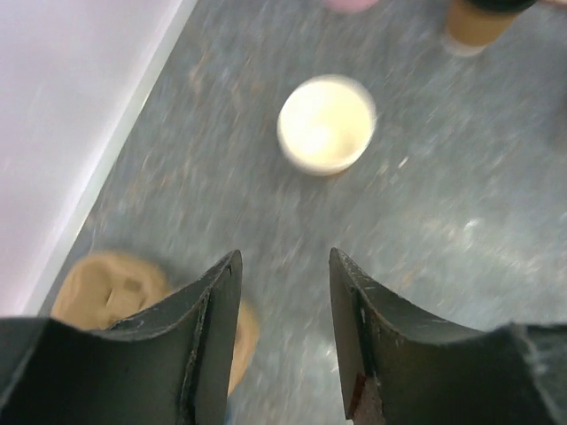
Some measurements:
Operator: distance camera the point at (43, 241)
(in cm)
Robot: 45.0
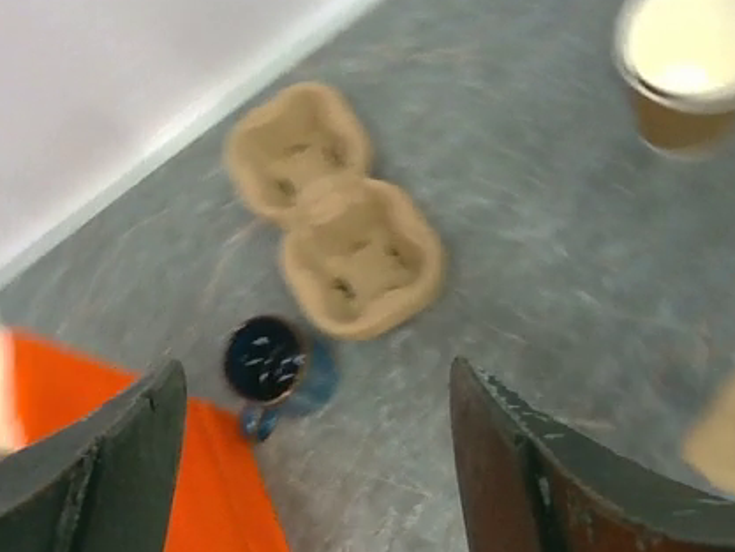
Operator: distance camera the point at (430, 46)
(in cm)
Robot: 60.4
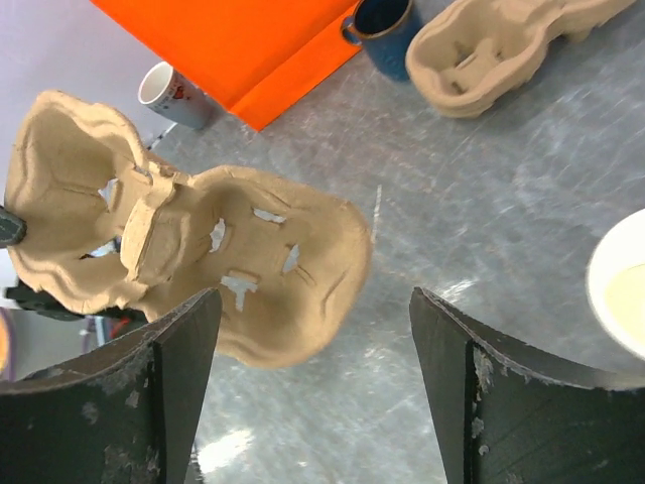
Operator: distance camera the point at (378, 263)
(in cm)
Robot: 39.4
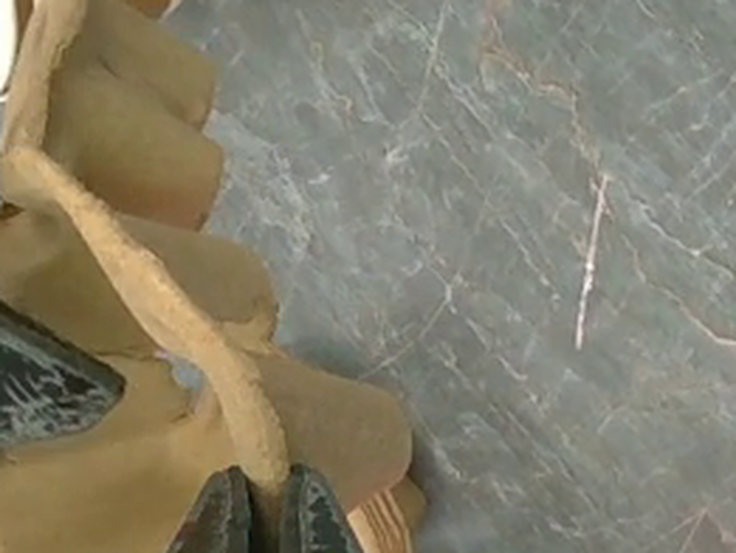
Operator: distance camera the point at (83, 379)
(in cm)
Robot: 18.6
